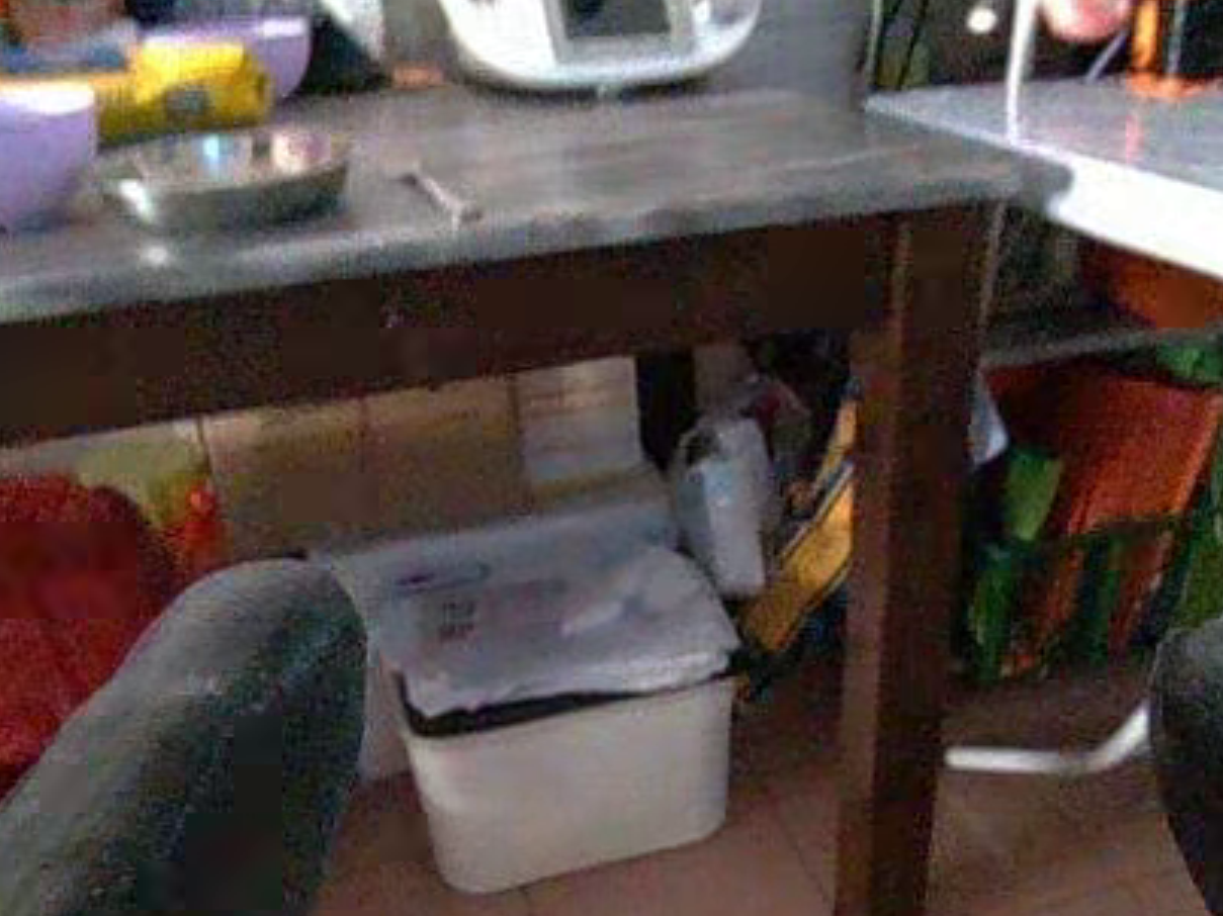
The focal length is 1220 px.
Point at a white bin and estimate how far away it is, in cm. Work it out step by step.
Position in the image: (511, 774)
Endpoints: (424, 812), (728, 767)
Apparent size = sqrt((728 - 424)^2 + (812 - 767)^2) = 307 px
Physical size ≈ 29.5 cm
Depth = focal length * physical size / apparent size = 1220 * 29.5 / 307 = 117.2 cm
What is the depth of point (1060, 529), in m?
1.297
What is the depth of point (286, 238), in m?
0.660
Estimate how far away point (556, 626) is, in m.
1.173
